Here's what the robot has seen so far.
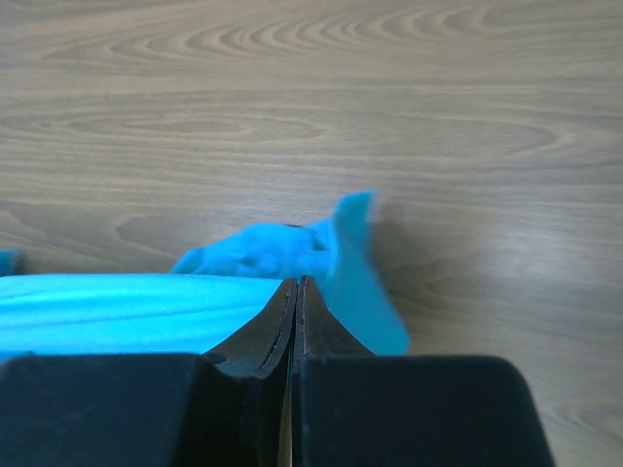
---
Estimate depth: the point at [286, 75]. Roughly 29.4 centimeters.
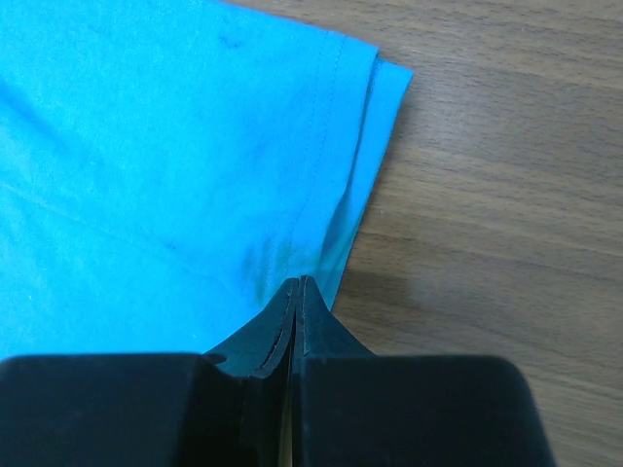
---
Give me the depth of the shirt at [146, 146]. Roughly 16.1 centimeters.
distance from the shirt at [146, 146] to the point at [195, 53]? Roughly 4.3 centimeters.
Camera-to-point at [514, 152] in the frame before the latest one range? Roughly 23.5 centimeters.
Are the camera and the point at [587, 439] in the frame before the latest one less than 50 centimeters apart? Yes.
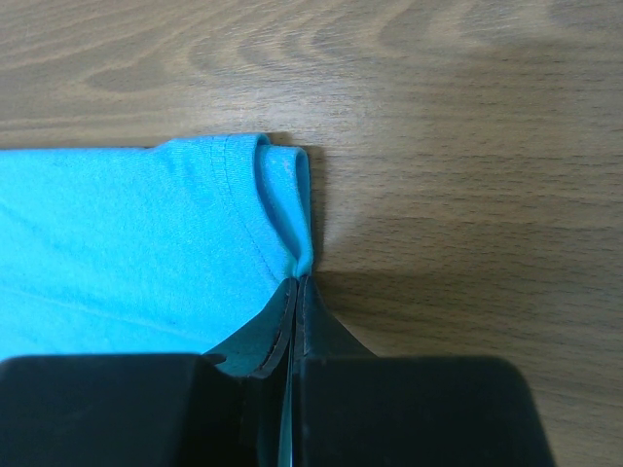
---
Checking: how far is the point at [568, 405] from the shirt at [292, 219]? Roughly 11.4 centimeters.
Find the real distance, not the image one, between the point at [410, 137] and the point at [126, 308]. Roughly 16.1 centimeters.
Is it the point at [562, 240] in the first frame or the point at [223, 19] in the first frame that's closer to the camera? The point at [562, 240] in the first frame.
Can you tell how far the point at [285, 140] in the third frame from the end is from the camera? Roughly 29.2 centimeters.
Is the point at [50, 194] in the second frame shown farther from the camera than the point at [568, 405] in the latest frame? Yes.
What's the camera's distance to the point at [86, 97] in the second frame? Roughly 16.1 centimeters.
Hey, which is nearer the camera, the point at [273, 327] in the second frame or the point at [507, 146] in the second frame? The point at [273, 327] in the second frame.
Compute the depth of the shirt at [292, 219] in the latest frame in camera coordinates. Roughly 14.3 centimeters.
